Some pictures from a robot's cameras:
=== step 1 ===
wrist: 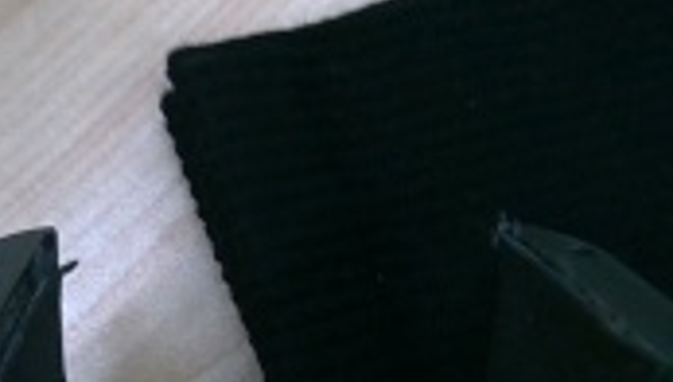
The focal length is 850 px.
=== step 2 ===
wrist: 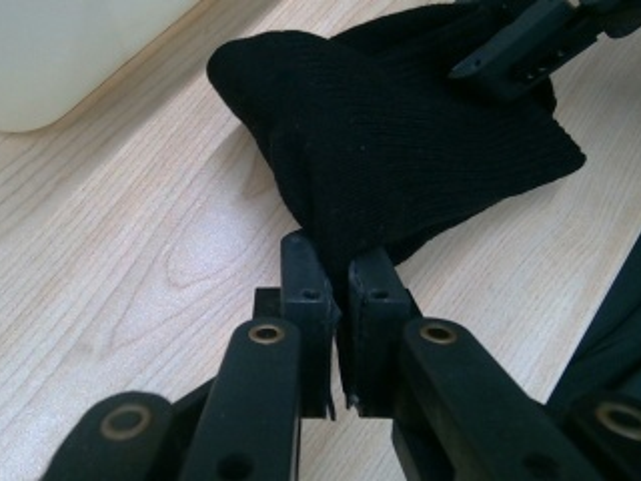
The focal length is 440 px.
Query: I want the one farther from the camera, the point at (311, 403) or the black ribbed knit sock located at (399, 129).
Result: the black ribbed knit sock located at (399, 129)
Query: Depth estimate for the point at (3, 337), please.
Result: approx. 0.135 metres
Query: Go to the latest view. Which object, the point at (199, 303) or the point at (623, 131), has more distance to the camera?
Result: the point at (623, 131)
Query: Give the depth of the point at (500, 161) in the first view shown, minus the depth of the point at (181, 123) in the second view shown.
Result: -0.022 metres
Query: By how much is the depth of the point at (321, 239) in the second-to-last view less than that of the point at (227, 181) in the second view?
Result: 0.026 metres
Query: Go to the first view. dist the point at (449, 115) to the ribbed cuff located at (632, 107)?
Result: approx. 0.030 metres
